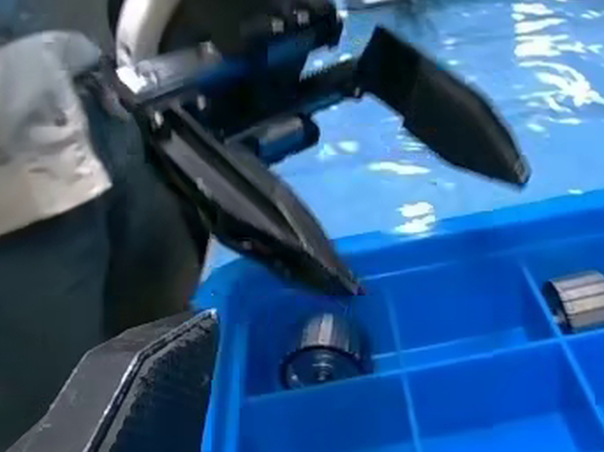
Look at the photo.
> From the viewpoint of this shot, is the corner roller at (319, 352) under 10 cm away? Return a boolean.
False
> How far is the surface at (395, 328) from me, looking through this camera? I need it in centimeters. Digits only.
26.2
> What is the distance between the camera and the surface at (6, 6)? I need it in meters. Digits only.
0.257
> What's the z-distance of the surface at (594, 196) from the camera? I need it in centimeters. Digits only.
25.4
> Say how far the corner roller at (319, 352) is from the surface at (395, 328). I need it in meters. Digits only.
0.038
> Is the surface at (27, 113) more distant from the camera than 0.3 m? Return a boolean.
True
